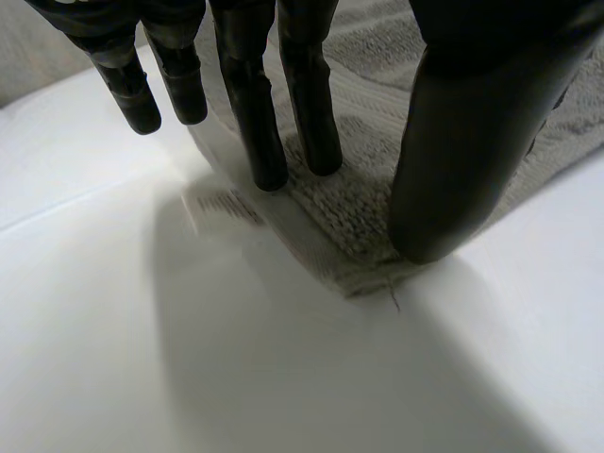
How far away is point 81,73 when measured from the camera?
63.2 centimetres

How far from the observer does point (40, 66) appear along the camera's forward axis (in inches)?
24.51

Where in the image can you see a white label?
(221, 205)

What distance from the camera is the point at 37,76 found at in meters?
0.629

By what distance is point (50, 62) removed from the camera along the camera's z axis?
0.625 metres
